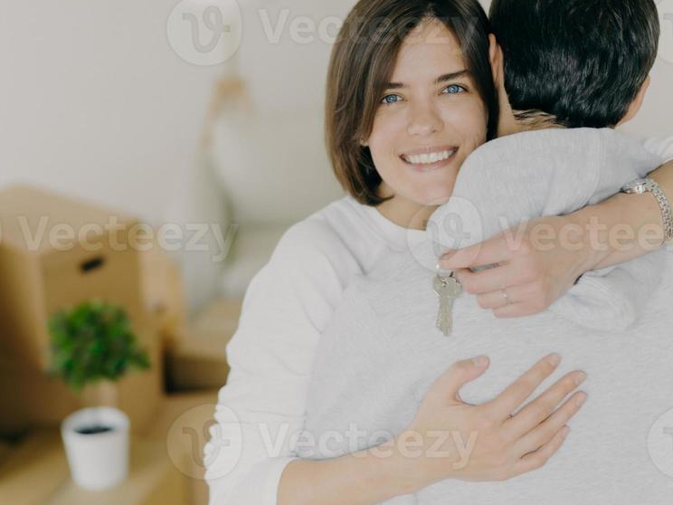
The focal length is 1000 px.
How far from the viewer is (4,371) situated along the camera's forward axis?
227 cm

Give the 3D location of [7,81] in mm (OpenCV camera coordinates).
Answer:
(-1267, -657, 3777)

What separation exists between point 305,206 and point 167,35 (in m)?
1.31

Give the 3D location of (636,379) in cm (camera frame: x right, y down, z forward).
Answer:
(26, 11, 88)

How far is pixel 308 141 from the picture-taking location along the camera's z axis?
3210 mm

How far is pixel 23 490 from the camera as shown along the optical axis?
80.4 inches

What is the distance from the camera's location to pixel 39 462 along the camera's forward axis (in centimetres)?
216

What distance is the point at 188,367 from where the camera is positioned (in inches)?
101

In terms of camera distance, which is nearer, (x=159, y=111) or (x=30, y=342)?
(x=30, y=342)

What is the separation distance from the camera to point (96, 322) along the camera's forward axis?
204 centimetres

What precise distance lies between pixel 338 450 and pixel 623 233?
13.2 inches

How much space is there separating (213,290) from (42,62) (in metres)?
1.45

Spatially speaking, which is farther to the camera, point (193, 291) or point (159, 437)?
point (193, 291)

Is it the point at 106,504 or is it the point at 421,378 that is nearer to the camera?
the point at 421,378

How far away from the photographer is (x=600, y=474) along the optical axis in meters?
0.90

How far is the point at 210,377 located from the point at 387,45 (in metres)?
1.67

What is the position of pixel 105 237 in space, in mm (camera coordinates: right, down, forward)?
(-525, -34, 2239)

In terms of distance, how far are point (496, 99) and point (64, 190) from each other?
10.6ft

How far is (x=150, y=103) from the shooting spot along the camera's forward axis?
4.18m

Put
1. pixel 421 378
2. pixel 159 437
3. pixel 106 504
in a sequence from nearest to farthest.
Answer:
pixel 421 378
pixel 106 504
pixel 159 437

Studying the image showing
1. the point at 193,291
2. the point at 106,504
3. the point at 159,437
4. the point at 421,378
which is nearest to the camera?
the point at 421,378

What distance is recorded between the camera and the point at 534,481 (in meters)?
0.90

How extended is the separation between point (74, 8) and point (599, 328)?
340cm
